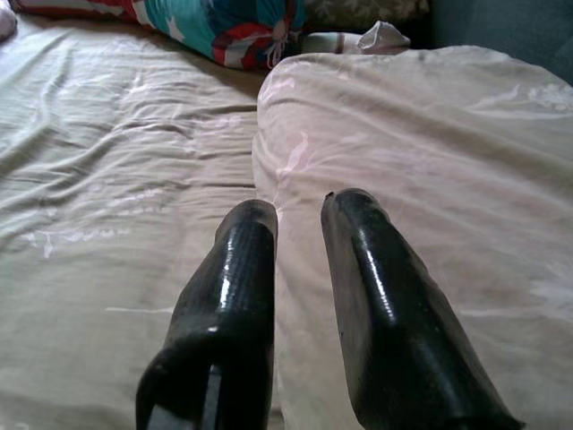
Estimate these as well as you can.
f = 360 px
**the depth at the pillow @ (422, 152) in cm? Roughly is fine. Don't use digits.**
thirty-one centimetres

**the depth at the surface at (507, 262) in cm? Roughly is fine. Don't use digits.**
twenty-four centimetres

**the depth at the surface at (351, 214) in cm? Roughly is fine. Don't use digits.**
eight centimetres

